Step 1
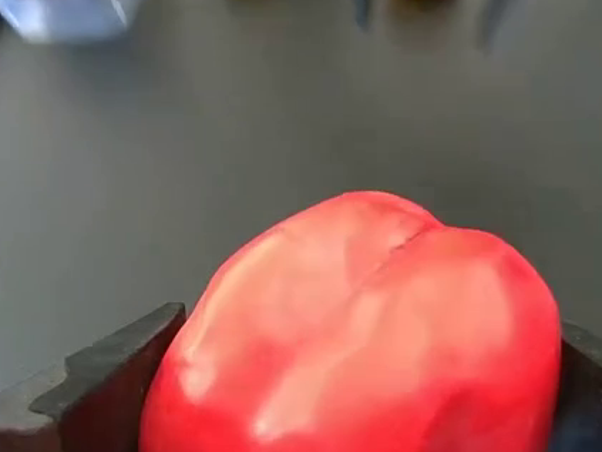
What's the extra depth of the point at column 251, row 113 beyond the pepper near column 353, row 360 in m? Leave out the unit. 0.33
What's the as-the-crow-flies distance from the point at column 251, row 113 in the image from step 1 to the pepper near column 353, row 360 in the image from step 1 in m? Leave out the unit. 0.35
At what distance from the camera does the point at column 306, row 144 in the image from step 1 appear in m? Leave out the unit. 0.37
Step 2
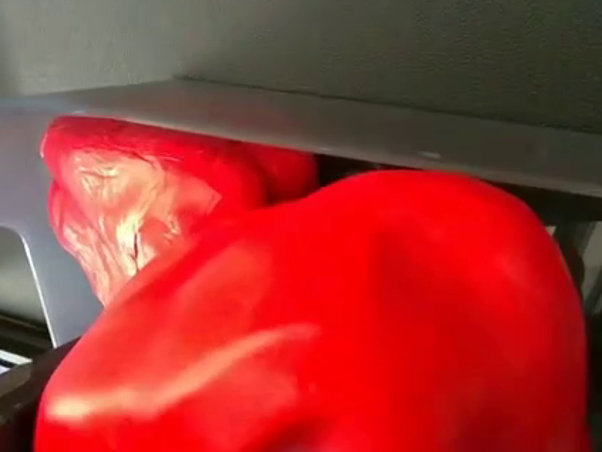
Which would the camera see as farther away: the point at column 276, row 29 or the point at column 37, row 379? point at column 276, row 29
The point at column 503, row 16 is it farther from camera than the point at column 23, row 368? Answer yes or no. Yes.
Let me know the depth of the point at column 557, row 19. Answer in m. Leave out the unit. 0.12
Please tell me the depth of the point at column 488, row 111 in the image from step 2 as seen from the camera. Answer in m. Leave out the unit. 0.13
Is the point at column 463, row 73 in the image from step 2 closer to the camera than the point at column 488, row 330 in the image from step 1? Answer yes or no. No.
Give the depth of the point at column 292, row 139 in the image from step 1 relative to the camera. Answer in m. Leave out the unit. 0.37
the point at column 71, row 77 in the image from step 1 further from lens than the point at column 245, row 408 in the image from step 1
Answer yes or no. Yes.
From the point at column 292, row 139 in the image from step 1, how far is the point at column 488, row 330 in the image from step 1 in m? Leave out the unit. 0.32
